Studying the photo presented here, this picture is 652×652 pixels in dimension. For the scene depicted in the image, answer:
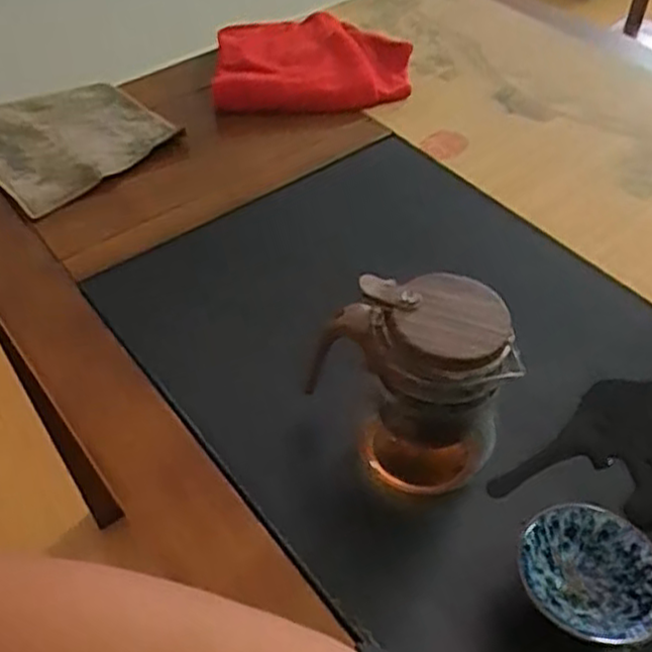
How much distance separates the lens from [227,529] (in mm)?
474

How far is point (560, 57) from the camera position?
32.34 inches

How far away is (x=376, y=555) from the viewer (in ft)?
1.60

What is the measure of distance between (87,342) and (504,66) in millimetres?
550

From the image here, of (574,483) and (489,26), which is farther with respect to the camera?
(489,26)

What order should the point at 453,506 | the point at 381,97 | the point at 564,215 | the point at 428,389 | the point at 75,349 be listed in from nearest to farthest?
the point at 428,389
the point at 453,506
the point at 75,349
the point at 564,215
the point at 381,97

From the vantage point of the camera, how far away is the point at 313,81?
2.619ft

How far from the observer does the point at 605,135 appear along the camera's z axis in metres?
0.75

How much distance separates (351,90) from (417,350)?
0.48 m

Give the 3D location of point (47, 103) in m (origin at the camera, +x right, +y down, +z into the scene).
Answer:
(-0.311, -0.248, 0.822)

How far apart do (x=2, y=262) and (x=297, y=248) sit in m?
0.28

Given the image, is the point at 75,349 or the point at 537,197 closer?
the point at 75,349

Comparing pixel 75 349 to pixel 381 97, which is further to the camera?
pixel 381 97

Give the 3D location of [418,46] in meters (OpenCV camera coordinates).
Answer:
(0.108, -0.326, 0.861)

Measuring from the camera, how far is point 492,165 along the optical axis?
0.73 metres

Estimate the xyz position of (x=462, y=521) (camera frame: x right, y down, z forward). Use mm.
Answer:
(91, 130, 486)

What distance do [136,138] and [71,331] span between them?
0.840 ft

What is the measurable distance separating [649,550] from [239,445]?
0.980ft

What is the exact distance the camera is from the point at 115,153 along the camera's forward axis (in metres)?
0.76

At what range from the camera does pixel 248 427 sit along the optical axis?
57.6 cm

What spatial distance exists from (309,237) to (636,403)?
0.34 m

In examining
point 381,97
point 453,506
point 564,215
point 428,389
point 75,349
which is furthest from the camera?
point 381,97

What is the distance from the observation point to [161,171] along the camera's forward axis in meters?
0.72
